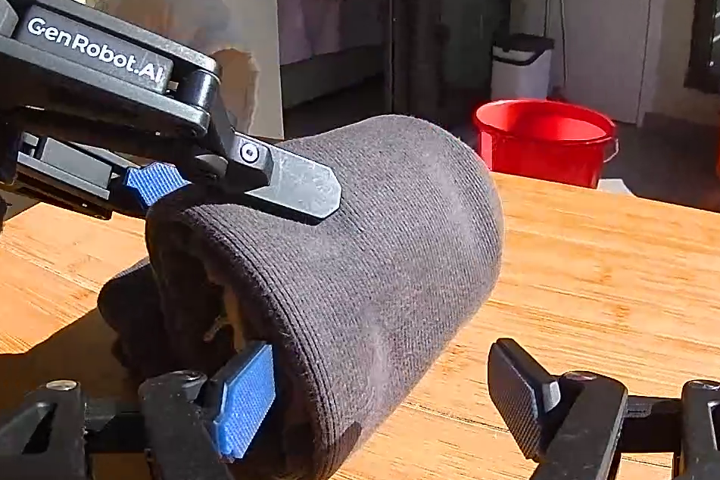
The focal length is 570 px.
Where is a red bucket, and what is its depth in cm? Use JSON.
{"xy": [566, 156], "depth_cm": 119.0}
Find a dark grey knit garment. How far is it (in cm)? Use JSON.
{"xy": [360, 300], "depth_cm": 15.4}
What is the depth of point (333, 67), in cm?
234.4
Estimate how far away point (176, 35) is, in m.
0.514
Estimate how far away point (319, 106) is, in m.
2.298
